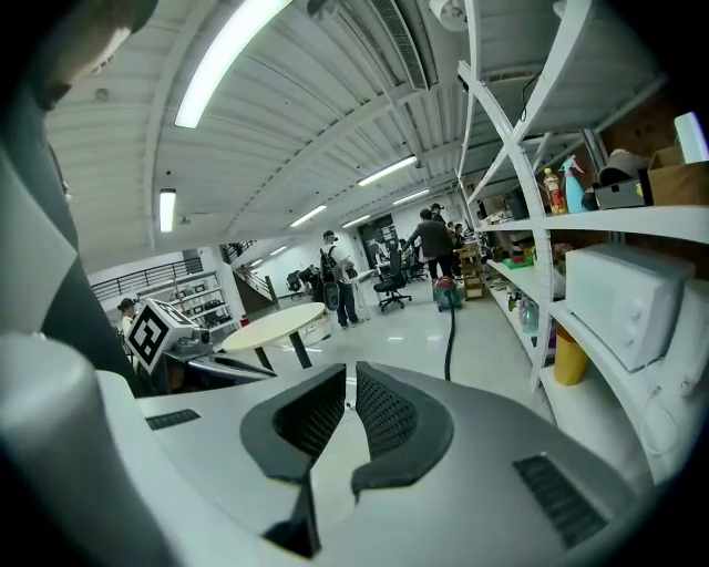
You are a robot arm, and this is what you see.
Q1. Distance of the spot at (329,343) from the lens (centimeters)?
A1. Roughly 243.5 cm from the viewpoint.

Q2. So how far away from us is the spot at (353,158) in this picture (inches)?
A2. 111.4 in or so.

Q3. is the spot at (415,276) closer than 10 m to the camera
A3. yes

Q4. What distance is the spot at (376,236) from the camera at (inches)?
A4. The camera is 209.3 in from the spot at (376,236).

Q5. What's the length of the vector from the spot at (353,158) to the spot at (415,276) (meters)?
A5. Looks like 3.385 m.

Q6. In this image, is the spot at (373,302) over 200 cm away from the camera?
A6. yes

